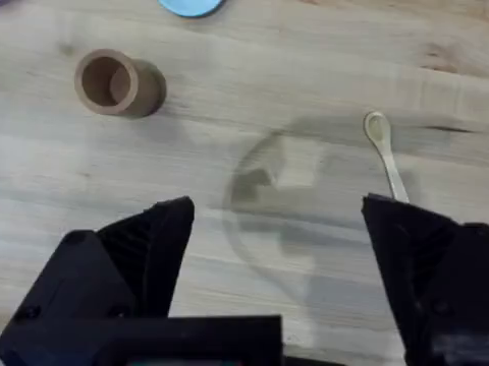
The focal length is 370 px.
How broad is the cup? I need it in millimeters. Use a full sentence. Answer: The true width of the cup is 54 mm.
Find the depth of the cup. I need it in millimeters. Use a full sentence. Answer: From the viewpoint of this photo, the cup is 392 mm away.
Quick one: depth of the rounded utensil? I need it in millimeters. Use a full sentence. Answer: In this image, the depth of the rounded utensil is roughly 394 mm.
